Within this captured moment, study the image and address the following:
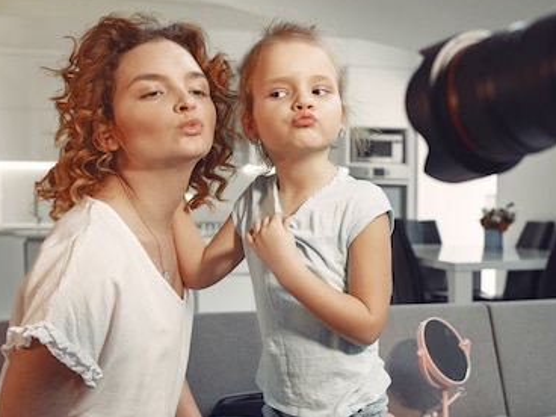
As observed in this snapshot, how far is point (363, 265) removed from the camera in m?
1.04

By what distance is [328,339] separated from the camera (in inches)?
41.9

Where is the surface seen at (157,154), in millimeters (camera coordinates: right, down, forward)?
(-169, -75, 1036)

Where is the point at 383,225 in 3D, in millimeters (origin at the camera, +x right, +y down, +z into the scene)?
(160, 26, 1078)

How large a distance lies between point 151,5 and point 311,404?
18.2 ft

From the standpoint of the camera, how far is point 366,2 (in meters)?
4.91

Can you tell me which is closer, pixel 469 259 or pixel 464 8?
pixel 469 259

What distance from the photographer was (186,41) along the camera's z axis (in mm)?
1140

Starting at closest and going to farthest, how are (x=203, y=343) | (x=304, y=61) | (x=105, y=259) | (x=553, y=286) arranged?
(x=105, y=259) < (x=304, y=61) < (x=203, y=343) < (x=553, y=286)

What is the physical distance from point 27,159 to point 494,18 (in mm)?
3357

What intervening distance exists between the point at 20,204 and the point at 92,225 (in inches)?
186

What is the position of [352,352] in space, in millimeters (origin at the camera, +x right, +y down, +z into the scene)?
(113, 219, 1070)

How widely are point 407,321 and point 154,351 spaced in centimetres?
83

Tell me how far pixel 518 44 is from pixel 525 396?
141 cm

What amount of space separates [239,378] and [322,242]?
617 mm

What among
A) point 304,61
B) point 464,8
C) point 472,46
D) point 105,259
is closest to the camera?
point 472,46

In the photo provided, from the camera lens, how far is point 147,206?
1.08 metres

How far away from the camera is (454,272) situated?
123 inches

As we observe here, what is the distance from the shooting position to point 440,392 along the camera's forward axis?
1630 millimetres

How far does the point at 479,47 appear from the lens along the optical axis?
0.55 metres

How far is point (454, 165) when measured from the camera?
58 cm

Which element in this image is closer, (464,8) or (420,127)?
(420,127)
